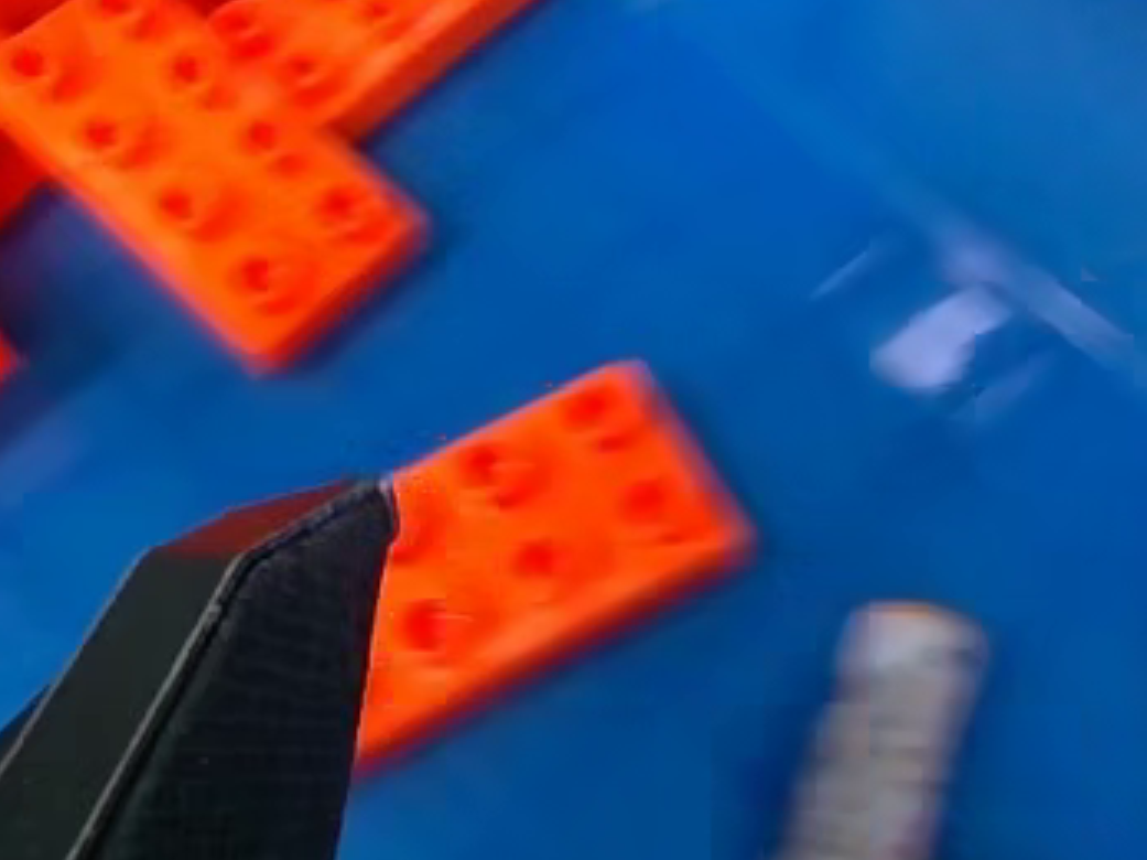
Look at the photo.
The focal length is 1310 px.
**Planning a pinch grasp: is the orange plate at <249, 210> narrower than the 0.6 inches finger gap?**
No

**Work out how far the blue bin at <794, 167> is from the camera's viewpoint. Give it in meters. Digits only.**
0.194

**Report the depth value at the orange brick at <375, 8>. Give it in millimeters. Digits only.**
209

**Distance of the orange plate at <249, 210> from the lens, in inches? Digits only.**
7.3

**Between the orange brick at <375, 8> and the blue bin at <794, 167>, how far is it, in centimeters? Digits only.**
7.3

